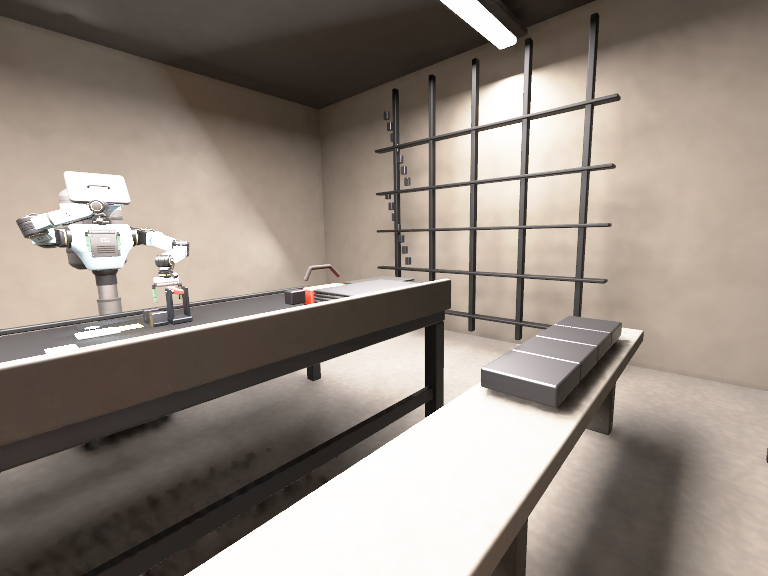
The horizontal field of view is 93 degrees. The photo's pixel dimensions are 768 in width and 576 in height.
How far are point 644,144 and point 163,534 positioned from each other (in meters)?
3.98

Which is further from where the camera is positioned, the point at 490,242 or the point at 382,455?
the point at 490,242

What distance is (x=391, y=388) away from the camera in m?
2.91

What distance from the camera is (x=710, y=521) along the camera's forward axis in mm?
1530

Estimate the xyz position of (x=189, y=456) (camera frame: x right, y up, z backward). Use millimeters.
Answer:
(-1108, -960, -2060)

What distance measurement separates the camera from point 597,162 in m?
3.28

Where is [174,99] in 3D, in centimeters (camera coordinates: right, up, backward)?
(-245.2, 220.6, -423.2)

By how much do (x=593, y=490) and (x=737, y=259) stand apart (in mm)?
2298

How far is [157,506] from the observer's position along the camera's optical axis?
1.68 meters

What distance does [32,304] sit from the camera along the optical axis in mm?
3488

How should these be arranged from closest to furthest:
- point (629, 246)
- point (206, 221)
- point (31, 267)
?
point (629, 246) → point (31, 267) → point (206, 221)

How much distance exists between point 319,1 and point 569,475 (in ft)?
12.82

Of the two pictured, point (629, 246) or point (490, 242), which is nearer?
point (629, 246)

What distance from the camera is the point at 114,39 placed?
141.71 inches

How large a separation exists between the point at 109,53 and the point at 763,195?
19.619 feet

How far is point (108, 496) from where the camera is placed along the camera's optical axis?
1.75 meters

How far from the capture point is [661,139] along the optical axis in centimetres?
296.0

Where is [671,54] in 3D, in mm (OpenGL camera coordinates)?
(2270, 1844, -2855)

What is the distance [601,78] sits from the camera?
125.30 inches

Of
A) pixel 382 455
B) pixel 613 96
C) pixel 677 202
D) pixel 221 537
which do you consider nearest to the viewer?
pixel 382 455

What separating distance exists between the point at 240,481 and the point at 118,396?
112.7 centimetres

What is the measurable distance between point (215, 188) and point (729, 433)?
17.637 feet

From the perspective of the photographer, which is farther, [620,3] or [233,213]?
[233,213]
